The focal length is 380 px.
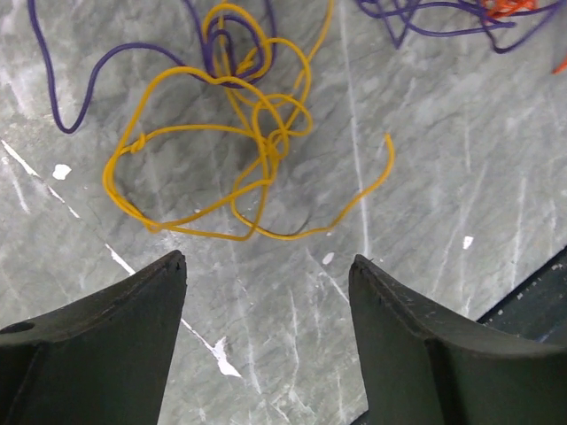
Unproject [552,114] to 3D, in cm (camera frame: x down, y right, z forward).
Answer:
(-6.5, 17.7, 25.0)

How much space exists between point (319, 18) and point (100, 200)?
13.0 cm

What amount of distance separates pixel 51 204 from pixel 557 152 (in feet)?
1.014

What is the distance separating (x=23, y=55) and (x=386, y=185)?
0.182 m

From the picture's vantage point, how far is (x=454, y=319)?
85mm

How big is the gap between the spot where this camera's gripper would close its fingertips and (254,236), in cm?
5.5

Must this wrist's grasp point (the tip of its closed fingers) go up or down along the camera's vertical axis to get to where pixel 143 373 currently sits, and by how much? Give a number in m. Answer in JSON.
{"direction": "down", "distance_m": 0.025}

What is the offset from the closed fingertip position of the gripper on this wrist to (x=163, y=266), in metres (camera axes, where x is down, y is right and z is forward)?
(-0.001, -0.032, -0.028)

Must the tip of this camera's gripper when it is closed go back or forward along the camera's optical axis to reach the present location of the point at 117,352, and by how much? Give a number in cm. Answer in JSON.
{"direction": "back", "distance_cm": 6.3}

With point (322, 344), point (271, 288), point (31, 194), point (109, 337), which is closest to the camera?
point (109, 337)

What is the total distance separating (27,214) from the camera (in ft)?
0.530

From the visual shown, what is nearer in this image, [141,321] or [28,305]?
[141,321]

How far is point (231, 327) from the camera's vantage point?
0.710 feet

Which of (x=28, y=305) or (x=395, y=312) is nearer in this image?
(x=395, y=312)

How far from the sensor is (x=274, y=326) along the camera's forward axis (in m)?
0.227

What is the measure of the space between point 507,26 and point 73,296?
27.1cm

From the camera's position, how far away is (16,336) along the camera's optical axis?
2.66 inches

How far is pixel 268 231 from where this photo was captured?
20.5cm

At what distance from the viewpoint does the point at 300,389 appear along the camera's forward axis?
0.252 metres

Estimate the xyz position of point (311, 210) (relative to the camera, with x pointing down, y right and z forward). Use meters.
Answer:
(-0.001, 0.015, 0.210)

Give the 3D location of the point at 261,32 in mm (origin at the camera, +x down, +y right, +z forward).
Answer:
(-80, -10, 170)

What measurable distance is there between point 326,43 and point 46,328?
16.4 centimetres

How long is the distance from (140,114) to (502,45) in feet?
0.665

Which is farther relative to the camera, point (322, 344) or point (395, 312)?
point (322, 344)

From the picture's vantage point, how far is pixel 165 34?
15.8 cm

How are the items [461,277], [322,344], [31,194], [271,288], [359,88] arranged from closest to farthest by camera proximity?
1. [31,194]
2. [359,88]
3. [271,288]
4. [322,344]
5. [461,277]

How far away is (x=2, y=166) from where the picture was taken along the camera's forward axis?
6.01 inches
